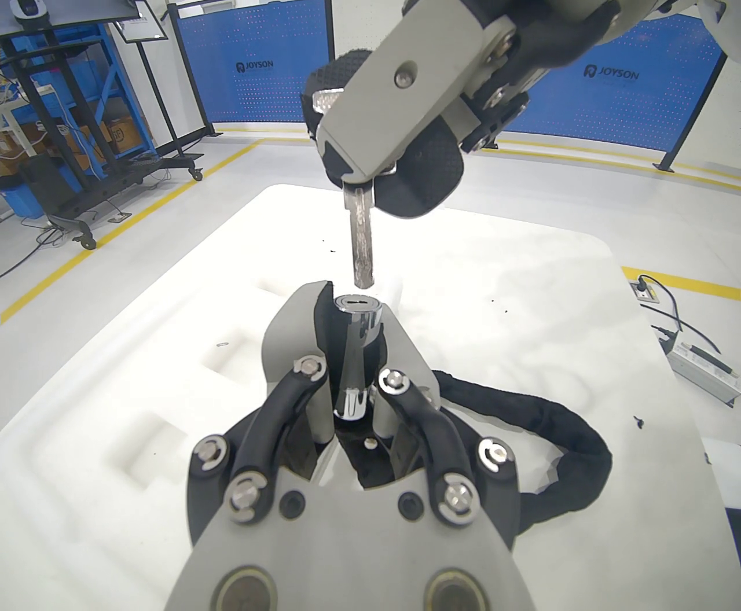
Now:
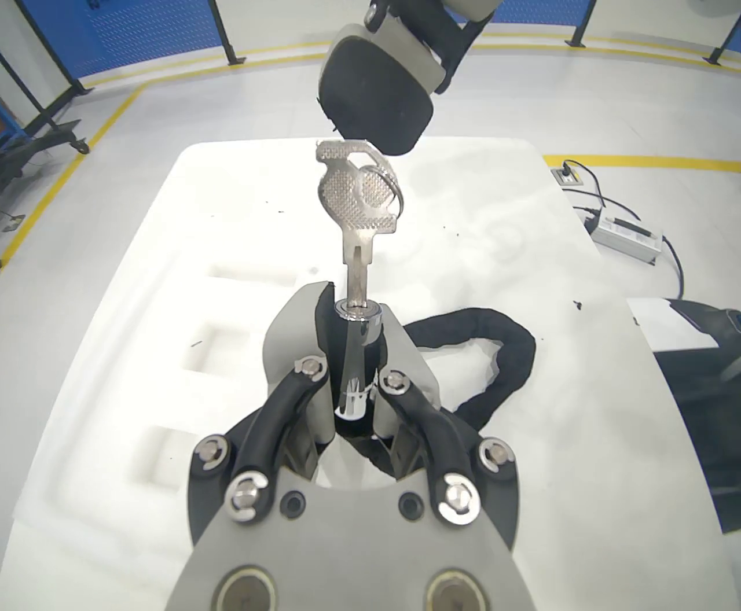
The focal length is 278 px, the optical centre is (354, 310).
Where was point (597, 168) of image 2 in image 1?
[677, 290]
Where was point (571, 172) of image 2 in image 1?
[646, 288]
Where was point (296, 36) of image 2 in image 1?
hidden
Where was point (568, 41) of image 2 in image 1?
[656, 165]
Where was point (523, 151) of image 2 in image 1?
[593, 246]
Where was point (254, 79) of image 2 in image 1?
hidden
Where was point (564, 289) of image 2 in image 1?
[624, 399]
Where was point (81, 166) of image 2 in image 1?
[191, 189]
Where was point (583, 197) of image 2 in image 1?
[659, 316]
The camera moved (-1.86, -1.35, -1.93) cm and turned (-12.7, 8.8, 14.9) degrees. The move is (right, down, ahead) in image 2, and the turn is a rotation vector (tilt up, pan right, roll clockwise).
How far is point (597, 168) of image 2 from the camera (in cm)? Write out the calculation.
Same point in image 1: (677, 290)
Lens distortion: too large to triangulate
Depth by eye ≈ 130.9 cm
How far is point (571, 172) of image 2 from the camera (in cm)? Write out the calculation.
Same point in image 1: (646, 288)
Lens distortion: too large to triangulate
Depth by eye ≈ 128.6 cm
